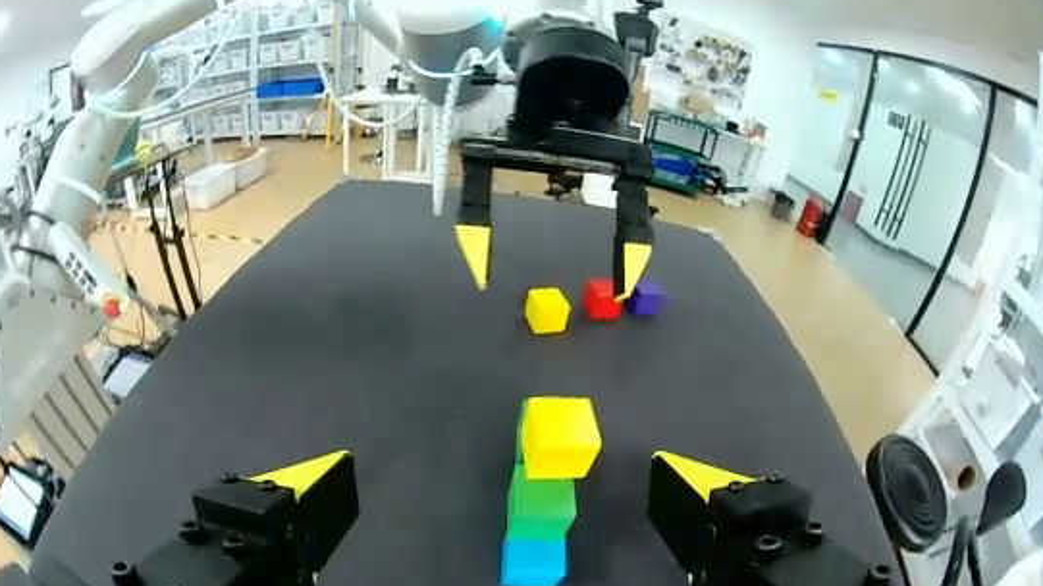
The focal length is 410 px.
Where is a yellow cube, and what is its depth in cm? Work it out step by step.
Pixel: (563, 440)
Endpoints: (523, 438), (600, 438)
Apparent span = 600 - 523 = 77 px
Physical span ~ 3.5 cm
Distance from the camera = focal length * physical span / apparent span = 410 * 3.5 / 77 = 18.6 cm
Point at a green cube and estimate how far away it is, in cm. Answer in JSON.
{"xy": [540, 513], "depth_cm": 17.4}
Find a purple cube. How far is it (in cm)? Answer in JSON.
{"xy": [648, 295], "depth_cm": 41.7}
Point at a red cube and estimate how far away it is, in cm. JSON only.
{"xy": [602, 305], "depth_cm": 40.7}
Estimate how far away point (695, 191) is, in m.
3.850
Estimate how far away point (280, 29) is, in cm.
304.9
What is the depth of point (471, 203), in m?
0.249
